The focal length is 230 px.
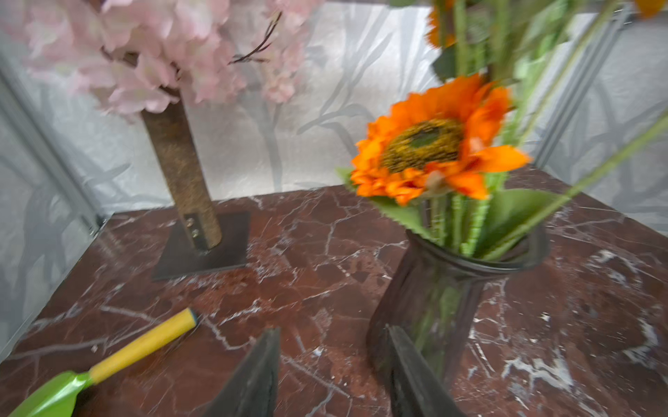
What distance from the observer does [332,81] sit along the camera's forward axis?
492 millimetres

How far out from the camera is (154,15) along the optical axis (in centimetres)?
18.9

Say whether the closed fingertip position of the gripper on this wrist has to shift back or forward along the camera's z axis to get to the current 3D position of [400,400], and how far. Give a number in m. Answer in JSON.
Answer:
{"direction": "back", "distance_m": 0.020}

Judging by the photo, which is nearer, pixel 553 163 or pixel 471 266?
pixel 471 266

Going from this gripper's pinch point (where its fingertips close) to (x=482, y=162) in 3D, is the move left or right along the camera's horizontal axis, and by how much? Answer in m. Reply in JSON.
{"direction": "right", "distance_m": 0.069}

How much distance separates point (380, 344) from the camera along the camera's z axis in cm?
25.1

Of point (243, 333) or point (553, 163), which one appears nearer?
point (243, 333)

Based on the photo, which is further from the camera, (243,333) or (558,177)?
(558,177)

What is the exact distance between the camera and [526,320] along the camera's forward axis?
33.5cm

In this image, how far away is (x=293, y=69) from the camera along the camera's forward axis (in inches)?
15.37

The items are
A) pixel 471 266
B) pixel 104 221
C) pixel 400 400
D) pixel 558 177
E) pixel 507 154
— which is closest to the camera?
pixel 400 400

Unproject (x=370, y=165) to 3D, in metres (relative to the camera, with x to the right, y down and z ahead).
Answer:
(0.025, -0.026, 0.154)

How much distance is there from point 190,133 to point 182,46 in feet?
0.435

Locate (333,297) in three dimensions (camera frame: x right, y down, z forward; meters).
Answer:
(0.001, 0.128, 0.356)

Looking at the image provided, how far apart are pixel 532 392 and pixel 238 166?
1.945 ft

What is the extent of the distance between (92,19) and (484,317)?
51.9cm

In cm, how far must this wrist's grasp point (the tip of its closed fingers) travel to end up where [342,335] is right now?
24.4

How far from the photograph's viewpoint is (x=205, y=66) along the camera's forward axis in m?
0.239

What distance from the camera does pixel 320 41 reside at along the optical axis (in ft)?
1.470

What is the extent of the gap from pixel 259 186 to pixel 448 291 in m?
0.488

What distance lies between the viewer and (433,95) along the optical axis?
0.472 ft

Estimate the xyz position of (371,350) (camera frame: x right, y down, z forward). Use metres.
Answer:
(0.045, 0.157, 0.273)

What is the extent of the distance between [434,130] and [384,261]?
30.6 centimetres

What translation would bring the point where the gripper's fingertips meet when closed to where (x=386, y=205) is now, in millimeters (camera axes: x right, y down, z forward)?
(32, -51, 46)

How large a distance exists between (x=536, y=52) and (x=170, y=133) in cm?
36.1

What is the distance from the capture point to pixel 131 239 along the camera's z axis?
1.432 feet

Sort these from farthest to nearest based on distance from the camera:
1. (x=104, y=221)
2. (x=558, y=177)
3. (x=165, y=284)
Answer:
1. (x=558, y=177)
2. (x=104, y=221)
3. (x=165, y=284)
